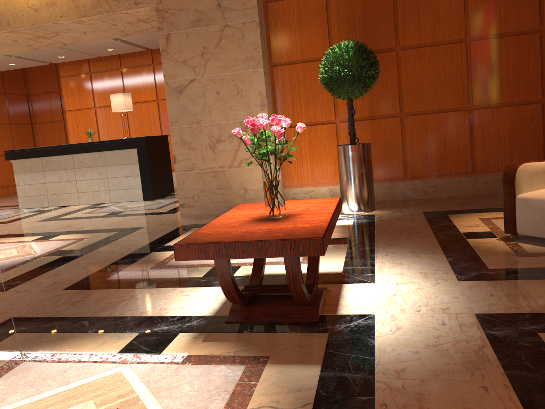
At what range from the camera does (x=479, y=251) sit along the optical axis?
3.49 meters

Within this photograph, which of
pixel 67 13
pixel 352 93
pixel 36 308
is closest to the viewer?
pixel 36 308

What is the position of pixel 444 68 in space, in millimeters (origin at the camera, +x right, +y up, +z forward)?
(2062, 1407, 5665)

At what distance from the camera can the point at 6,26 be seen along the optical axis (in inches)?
255

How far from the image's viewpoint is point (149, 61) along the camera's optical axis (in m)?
10.5

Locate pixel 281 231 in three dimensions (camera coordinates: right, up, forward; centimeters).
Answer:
(4, -23, 231)

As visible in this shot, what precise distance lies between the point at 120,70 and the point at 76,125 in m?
1.73

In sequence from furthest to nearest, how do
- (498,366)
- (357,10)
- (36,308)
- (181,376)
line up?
(357,10), (36,308), (181,376), (498,366)

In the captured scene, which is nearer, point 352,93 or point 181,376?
point 181,376

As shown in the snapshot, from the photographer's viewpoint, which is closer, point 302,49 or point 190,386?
point 190,386

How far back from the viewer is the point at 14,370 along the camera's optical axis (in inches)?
89.8

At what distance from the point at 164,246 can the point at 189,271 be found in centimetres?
106

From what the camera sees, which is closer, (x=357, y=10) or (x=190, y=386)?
(x=190, y=386)

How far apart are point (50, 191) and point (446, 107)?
7.17 metres

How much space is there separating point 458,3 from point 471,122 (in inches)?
55.1

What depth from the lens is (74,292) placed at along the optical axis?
3442mm

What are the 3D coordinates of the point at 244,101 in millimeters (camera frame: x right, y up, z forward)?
(-350, 1047, 5910)

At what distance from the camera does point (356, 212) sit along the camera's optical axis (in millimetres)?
5368

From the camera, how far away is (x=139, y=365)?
2215mm

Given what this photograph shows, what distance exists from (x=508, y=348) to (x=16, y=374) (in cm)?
226

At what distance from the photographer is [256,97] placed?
231 inches

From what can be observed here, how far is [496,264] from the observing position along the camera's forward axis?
10.3ft

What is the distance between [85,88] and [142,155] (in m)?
3.75
